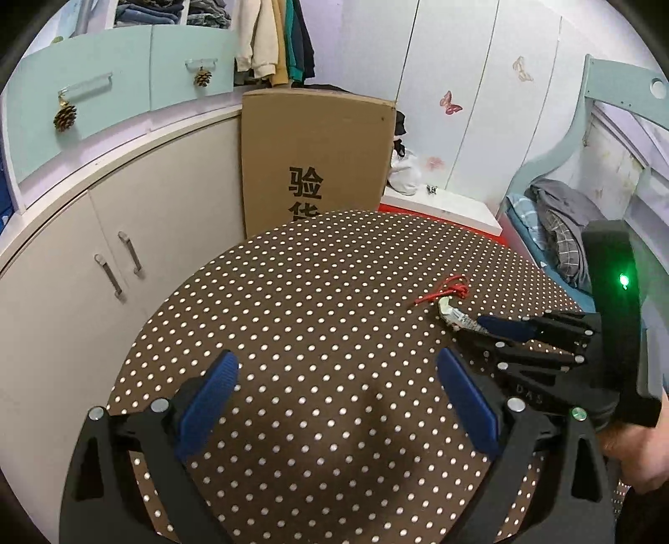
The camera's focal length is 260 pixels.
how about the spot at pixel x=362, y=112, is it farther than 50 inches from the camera no
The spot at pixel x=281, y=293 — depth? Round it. 22 centimetres, roughly.
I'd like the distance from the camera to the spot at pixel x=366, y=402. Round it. Maybe 16 centimetres.
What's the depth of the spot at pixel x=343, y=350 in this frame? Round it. I'd estimate 19 centimetres.
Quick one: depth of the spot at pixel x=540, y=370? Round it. 11 centimetres from the camera.
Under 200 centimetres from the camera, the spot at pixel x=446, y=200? yes
